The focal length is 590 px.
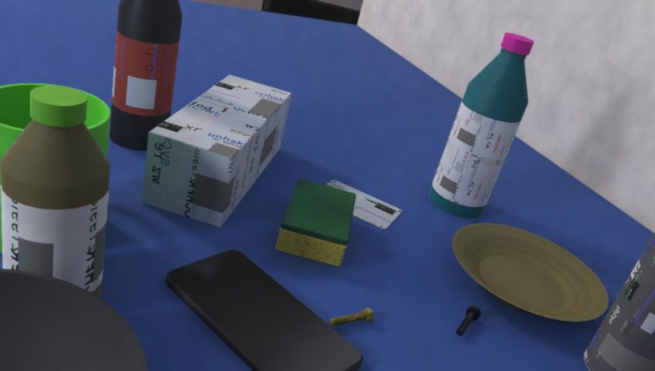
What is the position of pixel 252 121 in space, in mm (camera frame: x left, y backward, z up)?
(72, -563, 61)

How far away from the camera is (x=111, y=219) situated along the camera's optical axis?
0.49m

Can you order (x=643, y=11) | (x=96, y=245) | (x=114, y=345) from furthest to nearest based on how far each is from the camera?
(x=643, y=11) → (x=96, y=245) → (x=114, y=345)

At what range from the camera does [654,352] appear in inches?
16.60

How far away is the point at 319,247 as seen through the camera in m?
0.50

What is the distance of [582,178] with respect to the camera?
0.84 metres

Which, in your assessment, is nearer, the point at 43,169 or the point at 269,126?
the point at 43,169

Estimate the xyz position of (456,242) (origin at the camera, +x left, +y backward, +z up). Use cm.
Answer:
(-12.2, -55.4, -5.4)

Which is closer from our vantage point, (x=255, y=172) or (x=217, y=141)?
(x=217, y=141)

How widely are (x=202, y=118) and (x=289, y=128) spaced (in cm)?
22.3

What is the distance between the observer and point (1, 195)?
0.35 meters

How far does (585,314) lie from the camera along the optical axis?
503mm

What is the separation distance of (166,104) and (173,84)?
0.02 metres

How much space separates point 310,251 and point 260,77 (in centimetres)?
46.9

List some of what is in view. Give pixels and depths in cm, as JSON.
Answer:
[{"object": "box", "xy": [214, 149], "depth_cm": 49.1}, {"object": "bolt", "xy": [470, 316], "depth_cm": 47.7}, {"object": "phone", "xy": [259, 317], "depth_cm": 41.7}]

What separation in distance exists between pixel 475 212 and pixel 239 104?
0.28 meters

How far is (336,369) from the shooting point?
39.0 centimetres

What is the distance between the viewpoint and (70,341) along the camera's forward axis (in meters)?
0.33
